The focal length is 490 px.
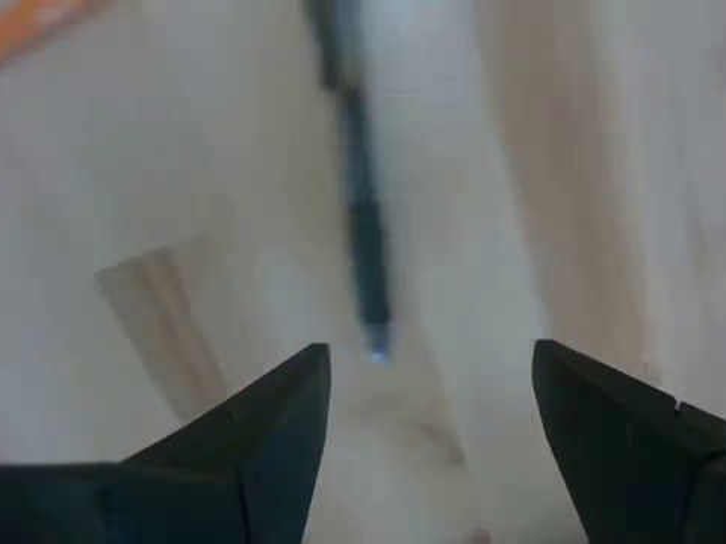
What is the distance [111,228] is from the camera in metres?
0.145

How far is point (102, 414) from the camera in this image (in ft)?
0.529

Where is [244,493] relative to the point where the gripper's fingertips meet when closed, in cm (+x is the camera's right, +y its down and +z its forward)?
(-3.0, 0.8, -4.8)

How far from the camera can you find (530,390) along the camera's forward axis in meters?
0.188

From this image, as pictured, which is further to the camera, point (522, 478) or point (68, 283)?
point (522, 478)

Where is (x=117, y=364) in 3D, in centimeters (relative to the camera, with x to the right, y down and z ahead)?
(-7.7, 2.9, 15.7)

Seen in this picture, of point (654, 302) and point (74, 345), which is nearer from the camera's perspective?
point (74, 345)

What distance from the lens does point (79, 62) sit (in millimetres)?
132

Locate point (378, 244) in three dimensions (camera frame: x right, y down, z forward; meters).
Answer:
(0.005, -0.009, 0.160)

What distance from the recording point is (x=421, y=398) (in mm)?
180

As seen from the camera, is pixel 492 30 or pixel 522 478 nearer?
pixel 492 30

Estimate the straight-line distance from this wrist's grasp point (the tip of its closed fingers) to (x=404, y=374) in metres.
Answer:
0.070

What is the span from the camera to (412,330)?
0.171m

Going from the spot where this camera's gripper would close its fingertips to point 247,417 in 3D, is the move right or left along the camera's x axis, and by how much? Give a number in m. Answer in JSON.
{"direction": "left", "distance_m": 0.032}

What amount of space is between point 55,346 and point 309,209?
0.087 m

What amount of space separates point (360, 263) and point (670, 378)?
0.142 meters

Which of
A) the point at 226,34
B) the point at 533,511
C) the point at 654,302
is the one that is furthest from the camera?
the point at 533,511

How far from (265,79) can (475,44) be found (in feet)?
0.208

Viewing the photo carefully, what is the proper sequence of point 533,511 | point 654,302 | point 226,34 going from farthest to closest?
point 533,511, point 654,302, point 226,34

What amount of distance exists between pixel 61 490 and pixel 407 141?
133mm

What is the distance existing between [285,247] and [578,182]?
3.99 inches

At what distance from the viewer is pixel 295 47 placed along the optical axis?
139mm

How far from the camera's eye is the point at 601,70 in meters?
0.156

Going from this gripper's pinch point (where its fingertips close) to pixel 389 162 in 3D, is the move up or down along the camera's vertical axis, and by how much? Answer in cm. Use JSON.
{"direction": "up", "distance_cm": 5.3}

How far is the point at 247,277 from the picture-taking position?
6.14 inches

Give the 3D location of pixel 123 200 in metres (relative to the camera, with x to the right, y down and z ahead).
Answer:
(-0.068, -0.020, 0.143)

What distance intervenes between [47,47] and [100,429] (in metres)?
0.114
